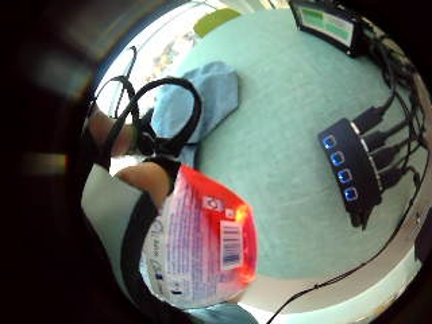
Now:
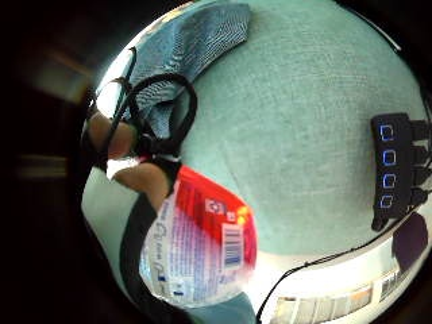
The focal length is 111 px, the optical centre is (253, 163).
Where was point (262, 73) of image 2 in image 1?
[248, 128]
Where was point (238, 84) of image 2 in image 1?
[235, 136]
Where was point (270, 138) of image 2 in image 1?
[256, 167]
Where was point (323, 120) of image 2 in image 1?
[285, 149]
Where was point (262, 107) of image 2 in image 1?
[250, 148]
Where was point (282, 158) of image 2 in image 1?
[265, 179]
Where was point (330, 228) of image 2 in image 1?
[321, 239]
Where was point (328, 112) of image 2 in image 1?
[288, 143]
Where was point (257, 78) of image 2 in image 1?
[245, 132]
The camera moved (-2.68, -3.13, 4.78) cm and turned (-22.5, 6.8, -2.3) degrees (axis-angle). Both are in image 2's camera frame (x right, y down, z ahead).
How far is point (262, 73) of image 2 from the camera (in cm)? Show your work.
Same point in image 1: (248, 128)
Lens distortion: too large to triangulate
Depth by eye ≈ 6.9 cm
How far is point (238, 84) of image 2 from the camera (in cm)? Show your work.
Same point in image 1: (235, 136)
Lens distortion: too large to triangulate
Depth by eye ≈ 8.0 cm
